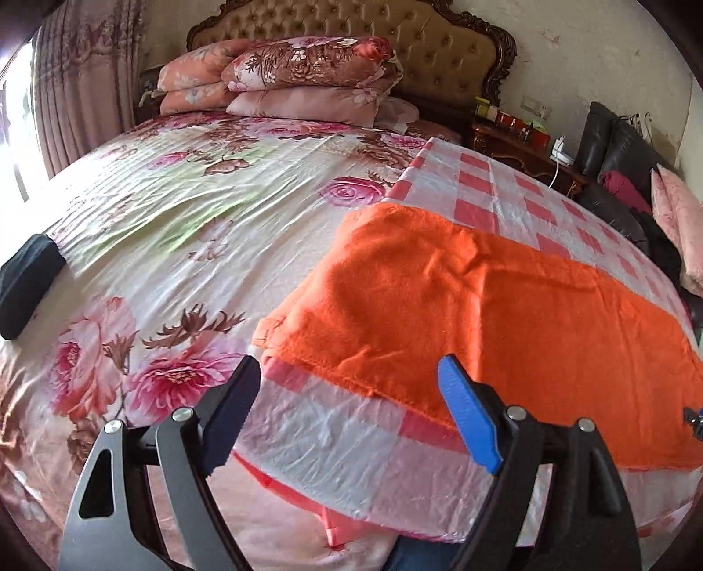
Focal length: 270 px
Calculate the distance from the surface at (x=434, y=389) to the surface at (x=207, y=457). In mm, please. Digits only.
126
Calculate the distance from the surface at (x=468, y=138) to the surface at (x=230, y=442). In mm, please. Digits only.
1297
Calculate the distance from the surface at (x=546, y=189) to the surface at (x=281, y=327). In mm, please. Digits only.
560
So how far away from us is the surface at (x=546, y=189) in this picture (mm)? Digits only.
418
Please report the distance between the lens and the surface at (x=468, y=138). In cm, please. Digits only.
98.6
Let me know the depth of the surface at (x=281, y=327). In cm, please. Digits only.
16.8
